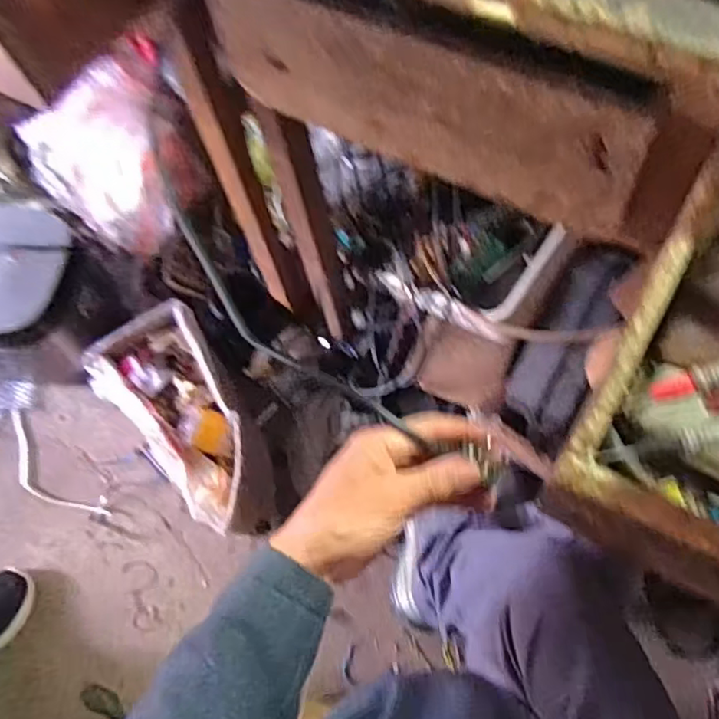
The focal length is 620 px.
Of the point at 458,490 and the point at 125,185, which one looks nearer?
the point at 458,490

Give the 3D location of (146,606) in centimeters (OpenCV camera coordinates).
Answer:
(-35.6, 42.1, 104.0)

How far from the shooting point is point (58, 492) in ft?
3.775

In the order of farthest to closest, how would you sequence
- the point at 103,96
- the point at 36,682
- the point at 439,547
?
the point at 103,96 → the point at 36,682 → the point at 439,547

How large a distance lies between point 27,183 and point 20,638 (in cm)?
81.6

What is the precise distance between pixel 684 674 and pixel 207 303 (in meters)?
1.056

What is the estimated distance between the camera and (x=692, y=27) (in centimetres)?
35.6

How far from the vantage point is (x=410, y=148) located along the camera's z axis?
1.907ft

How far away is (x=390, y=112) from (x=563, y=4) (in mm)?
203

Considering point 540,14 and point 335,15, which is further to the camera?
point 335,15

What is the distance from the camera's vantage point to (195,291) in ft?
4.130

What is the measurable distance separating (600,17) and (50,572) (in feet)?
3.675

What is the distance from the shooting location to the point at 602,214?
51.4 centimetres

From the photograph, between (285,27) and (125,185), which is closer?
(285,27)

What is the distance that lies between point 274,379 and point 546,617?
0.731 metres

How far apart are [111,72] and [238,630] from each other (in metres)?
1.053

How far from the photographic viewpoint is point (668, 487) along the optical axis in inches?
16.42

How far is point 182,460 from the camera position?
989mm

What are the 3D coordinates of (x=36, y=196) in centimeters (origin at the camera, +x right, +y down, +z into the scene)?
(-60.5, -30.0, 125.8)

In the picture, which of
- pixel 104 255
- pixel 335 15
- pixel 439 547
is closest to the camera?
pixel 335 15

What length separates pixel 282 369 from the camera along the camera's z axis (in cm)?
109.6

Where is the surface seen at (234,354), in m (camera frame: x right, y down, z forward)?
(-0.244, -0.003, 1.269)

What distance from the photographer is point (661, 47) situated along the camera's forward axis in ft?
1.192
